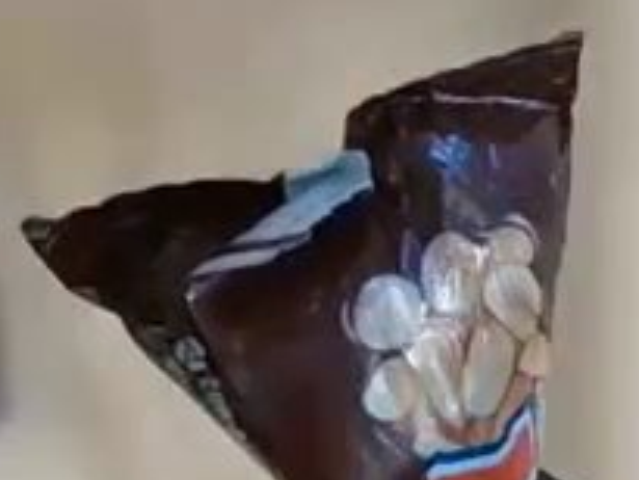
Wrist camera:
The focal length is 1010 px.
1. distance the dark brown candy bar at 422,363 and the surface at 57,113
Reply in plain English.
The dark brown candy bar at 422,363 and the surface at 57,113 sit about 4.1in from each other.
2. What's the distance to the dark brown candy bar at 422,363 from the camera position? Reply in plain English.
Relative to the camera, the dark brown candy bar at 422,363 sits at a depth of 2.6in.
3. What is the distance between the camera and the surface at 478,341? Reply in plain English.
By my estimate, the surface at 478,341 is 2.6in from the camera.
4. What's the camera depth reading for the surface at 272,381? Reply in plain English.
The surface at 272,381 appears at a camera distance of 2.6in.
